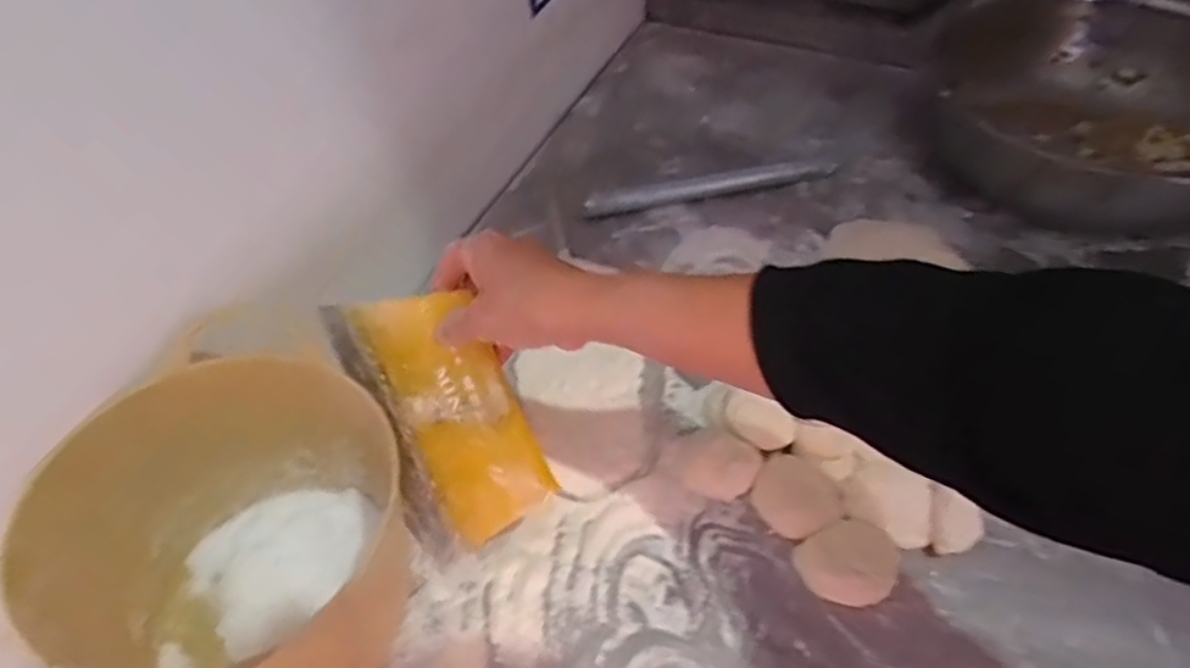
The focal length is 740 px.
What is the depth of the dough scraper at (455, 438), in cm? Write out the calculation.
Opposite edges: (391, 299), (497, 535)
Physical size ≈ 17.8 cm
Apparent size = √((497 − 391)² + (535 − 299)²) = 259 px
Depth = focal length × physical size / apparent size = 740 × 17.8 / 259 = 50.9 cm
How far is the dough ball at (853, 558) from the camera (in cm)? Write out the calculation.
Opposite edges: (792, 561), (900, 561)
Physical size ≈ 7.8 cm
Apparent size = 900 − 792 = 108 px
Depth = focal length × physical size / apparent size = 740 × 7.8 / 108 = 53.4 cm
